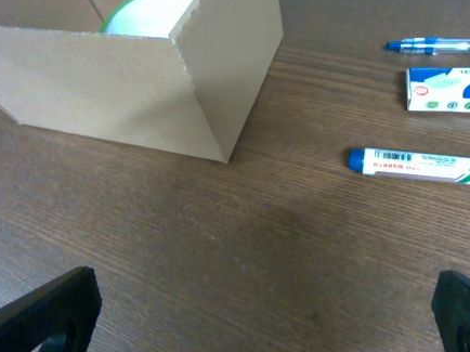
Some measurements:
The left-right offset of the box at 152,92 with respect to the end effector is 6cm to the left.
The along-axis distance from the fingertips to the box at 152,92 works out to 11cm.
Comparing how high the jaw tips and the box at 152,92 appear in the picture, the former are lower.
